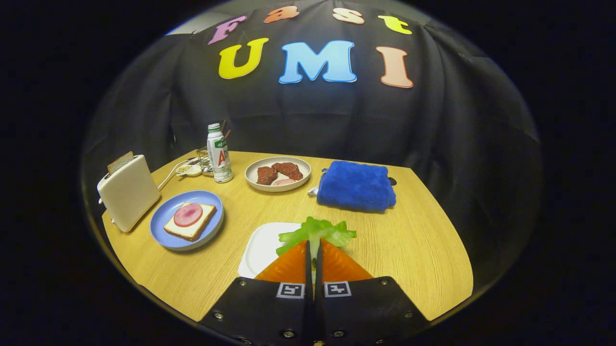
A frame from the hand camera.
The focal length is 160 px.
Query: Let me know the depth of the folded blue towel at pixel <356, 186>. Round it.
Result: Around 33 cm.
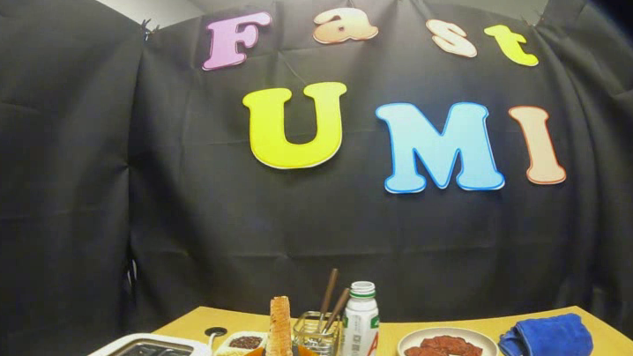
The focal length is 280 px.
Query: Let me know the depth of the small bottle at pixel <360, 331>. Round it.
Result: Around 36 cm.
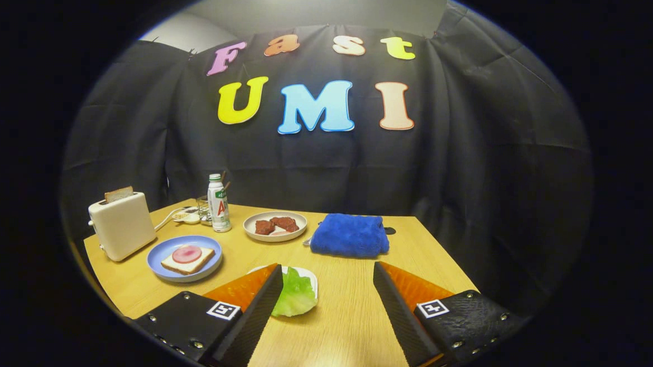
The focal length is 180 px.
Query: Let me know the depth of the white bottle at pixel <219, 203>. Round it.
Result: Around 48 cm.
